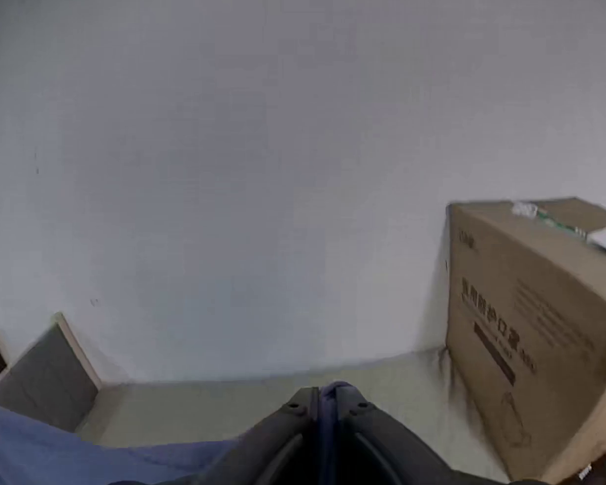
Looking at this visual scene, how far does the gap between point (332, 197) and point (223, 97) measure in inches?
15.19

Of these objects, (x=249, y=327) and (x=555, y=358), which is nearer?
(x=555, y=358)

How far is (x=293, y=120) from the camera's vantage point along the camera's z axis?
2.171 ft

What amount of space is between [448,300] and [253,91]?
0.829 metres

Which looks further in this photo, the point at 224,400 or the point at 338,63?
the point at 224,400

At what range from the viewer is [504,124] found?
61.7 centimetres

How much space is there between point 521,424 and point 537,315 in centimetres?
24.6

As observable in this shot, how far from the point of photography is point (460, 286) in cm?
68.9

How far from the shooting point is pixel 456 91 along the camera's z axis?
60.5 cm

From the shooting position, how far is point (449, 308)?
791mm

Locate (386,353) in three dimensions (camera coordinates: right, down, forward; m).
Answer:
(0.280, 0.372, 0.869)

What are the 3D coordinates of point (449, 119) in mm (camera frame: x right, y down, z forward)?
(377, -338, 633)

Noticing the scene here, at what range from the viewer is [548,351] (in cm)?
32.0

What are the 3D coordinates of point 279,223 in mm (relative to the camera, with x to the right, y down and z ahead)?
(-64, -52, 747)

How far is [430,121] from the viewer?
0.641 m

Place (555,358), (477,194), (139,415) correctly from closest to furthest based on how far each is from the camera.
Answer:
(555,358)
(477,194)
(139,415)

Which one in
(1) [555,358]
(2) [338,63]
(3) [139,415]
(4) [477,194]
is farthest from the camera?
(3) [139,415]

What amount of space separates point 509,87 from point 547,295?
615 millimetres

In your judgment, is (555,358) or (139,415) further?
(139,415)

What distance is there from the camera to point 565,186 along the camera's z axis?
64.9cm

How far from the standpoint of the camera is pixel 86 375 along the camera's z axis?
2.993ft

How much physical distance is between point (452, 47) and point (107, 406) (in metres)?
1.720

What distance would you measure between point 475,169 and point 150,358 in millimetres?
1260
